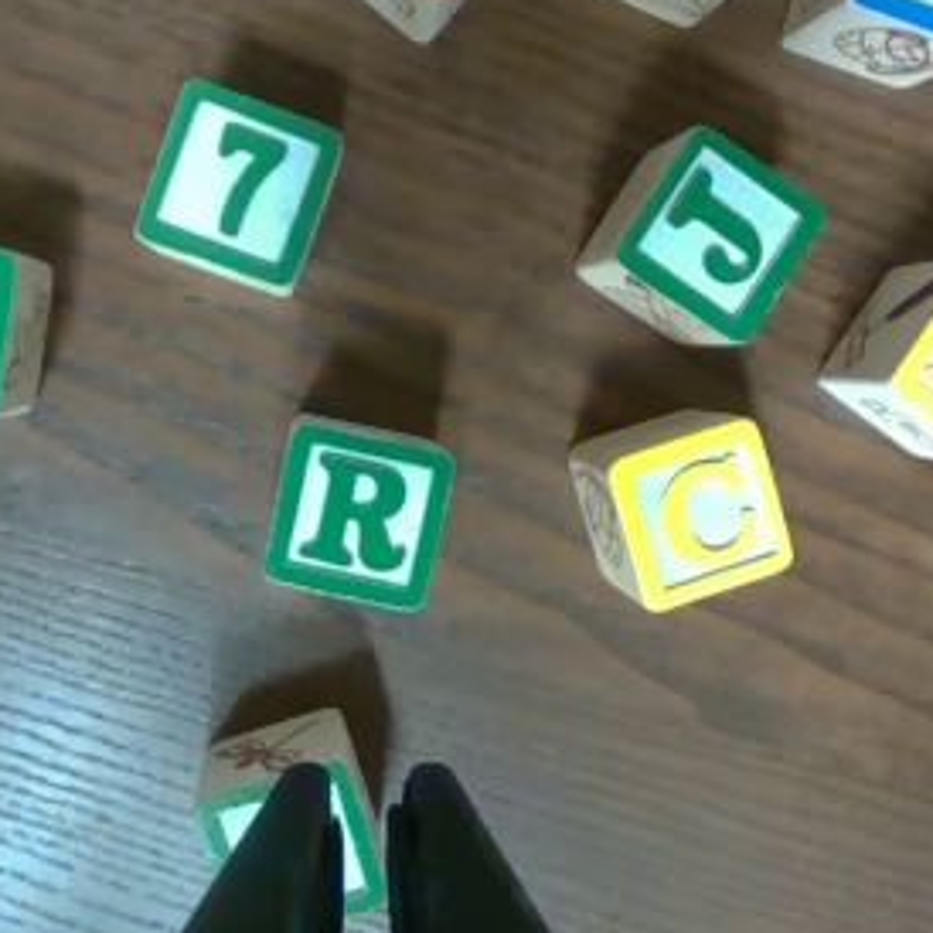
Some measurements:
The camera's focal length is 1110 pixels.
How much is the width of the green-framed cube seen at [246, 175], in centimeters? around 3.0 cm
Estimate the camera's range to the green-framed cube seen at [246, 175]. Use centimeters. around 19.4 cm
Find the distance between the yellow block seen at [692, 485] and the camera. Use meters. around 0.202 m
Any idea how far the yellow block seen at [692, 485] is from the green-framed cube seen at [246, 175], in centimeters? around 9.8 cm
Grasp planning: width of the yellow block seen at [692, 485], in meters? around 0.029 m
